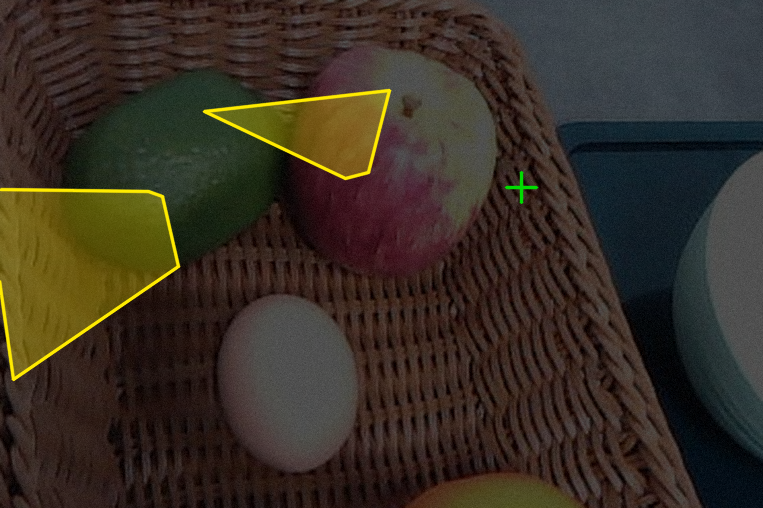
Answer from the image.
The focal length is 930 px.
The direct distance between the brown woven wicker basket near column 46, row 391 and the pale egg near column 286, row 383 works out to 0.068 m.
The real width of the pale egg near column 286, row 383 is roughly 0.043 m.
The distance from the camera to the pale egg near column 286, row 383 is 0.282 m.
